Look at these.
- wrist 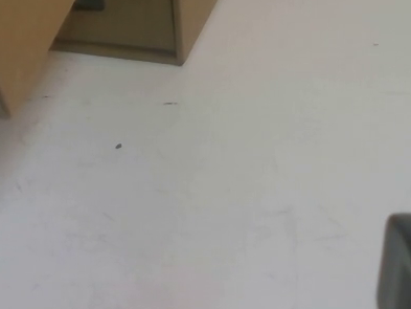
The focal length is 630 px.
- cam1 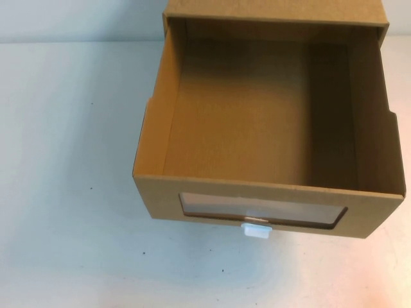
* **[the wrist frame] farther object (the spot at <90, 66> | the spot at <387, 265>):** the spot at <90, 66>
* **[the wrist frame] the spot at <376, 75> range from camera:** 38.2 cm
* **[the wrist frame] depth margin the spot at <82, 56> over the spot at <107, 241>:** 12.2 cm
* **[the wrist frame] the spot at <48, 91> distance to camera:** 39.4 cm
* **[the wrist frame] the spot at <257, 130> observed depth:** 35.1 cm
